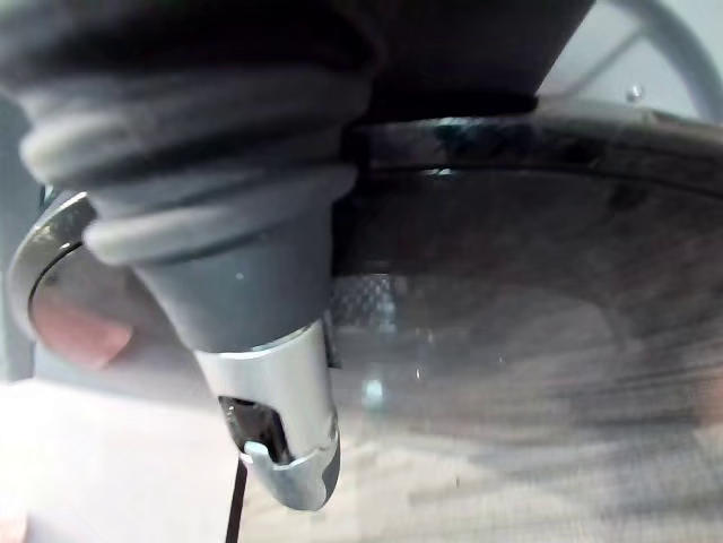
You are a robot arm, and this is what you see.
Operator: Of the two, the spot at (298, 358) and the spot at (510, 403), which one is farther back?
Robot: spot at (510, 403)
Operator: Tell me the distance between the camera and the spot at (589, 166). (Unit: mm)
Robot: 67
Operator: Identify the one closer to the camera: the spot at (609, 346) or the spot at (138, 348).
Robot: spot at (609, 346)
